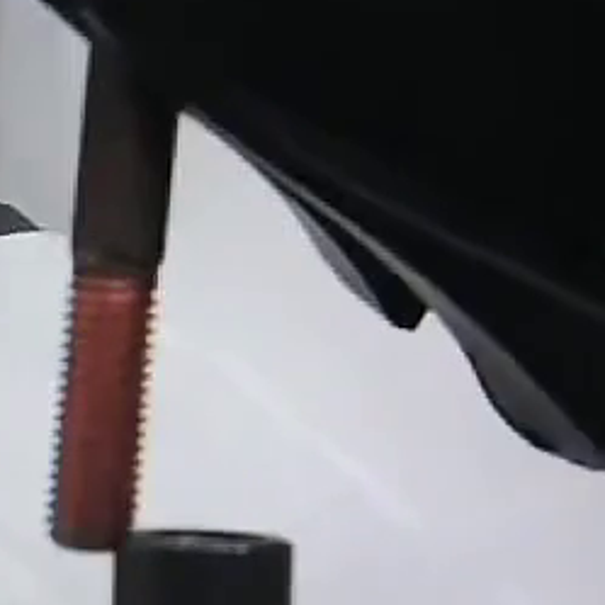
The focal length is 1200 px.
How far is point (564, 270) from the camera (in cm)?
11.9
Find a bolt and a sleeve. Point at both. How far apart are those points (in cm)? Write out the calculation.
Bolt: at (105, 409), depth ≈ 10.8 cm
Sleeve: at (205, 591), depth ≈ 10.8 cm
Difference across the image ≈ 1.9 cm
Depth difference = 10.8 - 10.8 = 0.0 cm
Total distance = sqrt(difference across the image^2 + depth difference^2) = sqrt(1.9^2 + 0.0^2) = 1.9 cm
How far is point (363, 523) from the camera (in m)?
0.706
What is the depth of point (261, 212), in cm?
79.2
